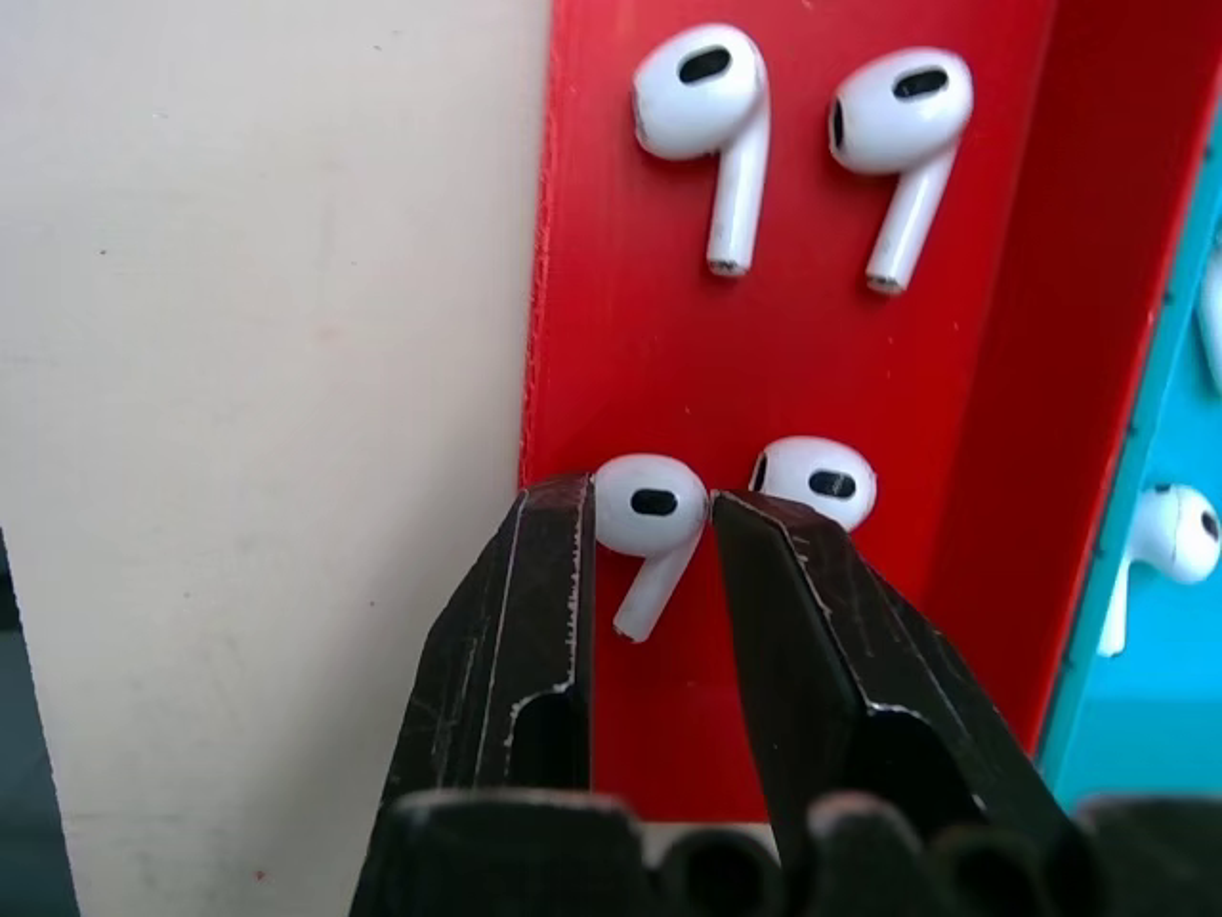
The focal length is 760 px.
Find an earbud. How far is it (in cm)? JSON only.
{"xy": [701, 85], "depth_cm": 9.2}
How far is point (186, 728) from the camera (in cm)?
12.3
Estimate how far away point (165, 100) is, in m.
0.101
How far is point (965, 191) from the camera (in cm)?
10.9
